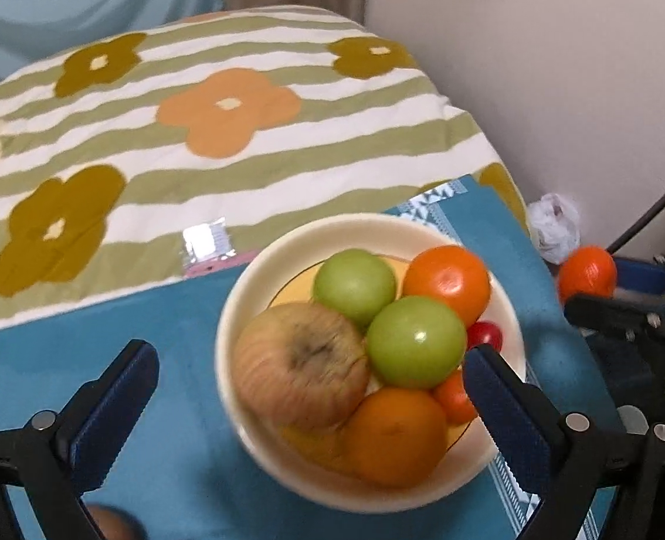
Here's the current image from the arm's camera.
(1) How far does the camera sit from the silvery foil packet near (x=207, y=241)? (in cm)
Solution: 48.5 cm.
(2) Note to self: check how much farther the surface at (x=469, y=240) is from the camera than the small shiny red cherry tomato near (x=485, y=335). (in cm)
Solution: 7.4 cm.
(3) Let me know the depth of the surface at (x=449, y=460). (in cm)
Solution: 19.4 cm.
(4) Please compute the straight-line distance between the silvery foil packet near (x=207, y=241) and the small shiny red cherry tomato near (x=485, y=335). (in cm)
Solution: 39.1 cm.
(5) Which is further off, the surface at (x=441, y=150) or the surface at (x=254, y=51)?
Solution: The surface at (x=254, y=51).
(6) Given 80 cm, is the surface at (x=108, y=122) nearer the camera than that?
Solution: Yes.
(7) Where along the depth axis is the surface at (x=132, y=89), counting from the camera? (in cm)
Solution: 64.3 cm.
(8) Find the depth of the surface at (x=271, y=215). (in cm)
Solution: 53.1 cm.
